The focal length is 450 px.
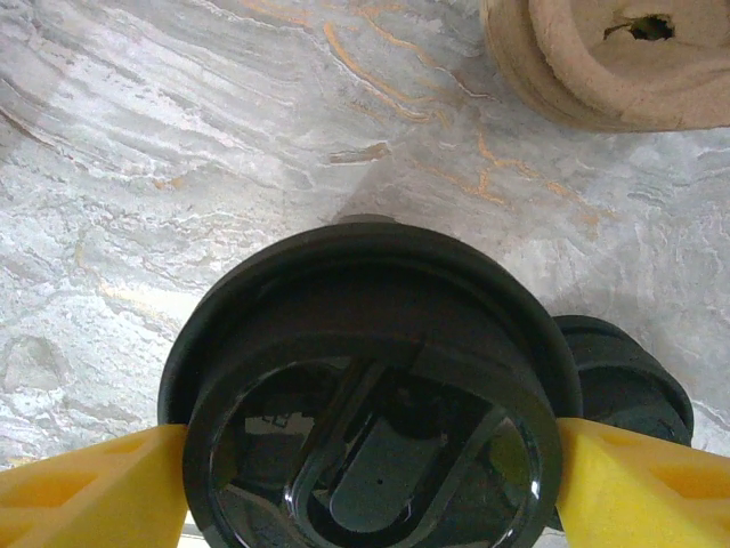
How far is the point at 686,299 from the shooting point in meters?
0.203

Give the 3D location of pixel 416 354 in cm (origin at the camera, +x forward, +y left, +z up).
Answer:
(6.7, -0.7, -1.2)

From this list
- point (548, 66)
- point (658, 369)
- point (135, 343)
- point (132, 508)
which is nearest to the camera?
point (132, 508)

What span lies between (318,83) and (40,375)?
18.7cm

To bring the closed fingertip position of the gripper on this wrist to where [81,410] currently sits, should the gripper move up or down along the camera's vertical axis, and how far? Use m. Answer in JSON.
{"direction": "down", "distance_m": 0.031}

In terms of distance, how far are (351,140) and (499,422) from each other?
136 millimetres

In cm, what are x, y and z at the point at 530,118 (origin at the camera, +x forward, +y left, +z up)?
(18.0, -6.7, 6.3)

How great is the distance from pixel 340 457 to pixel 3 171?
0.195 meters

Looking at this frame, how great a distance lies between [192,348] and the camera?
8.5cm

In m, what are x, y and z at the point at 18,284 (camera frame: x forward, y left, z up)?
(0.197, 0.156, -0.005)

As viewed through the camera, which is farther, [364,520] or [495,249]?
[495,249]

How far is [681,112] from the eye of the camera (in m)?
0.107

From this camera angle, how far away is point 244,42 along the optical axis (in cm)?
17.0

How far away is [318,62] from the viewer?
17.3 centimetres

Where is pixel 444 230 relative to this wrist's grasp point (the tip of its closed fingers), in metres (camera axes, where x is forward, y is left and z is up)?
(0.099, -0.032, 0.055)

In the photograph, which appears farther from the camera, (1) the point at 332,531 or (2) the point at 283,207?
(2) the point at 283,207

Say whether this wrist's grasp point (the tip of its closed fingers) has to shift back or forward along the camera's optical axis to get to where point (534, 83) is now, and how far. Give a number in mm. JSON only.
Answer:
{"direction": "forward", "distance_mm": 26}

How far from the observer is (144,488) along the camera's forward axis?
75 millimetres

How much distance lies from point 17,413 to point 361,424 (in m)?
0.226

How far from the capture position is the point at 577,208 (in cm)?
19.0

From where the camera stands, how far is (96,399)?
0.704ft

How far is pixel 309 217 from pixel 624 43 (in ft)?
0.414

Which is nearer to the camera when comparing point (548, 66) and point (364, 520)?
point (364, 520)

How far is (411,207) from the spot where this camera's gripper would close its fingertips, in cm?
11.7

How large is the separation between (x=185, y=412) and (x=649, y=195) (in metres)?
0.196

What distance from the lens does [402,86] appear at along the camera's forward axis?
0.176 meters

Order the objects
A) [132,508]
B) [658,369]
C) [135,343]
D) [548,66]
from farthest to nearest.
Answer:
1. [135,343]
2. [658,369]
3. [548,66]
4. [132,508]
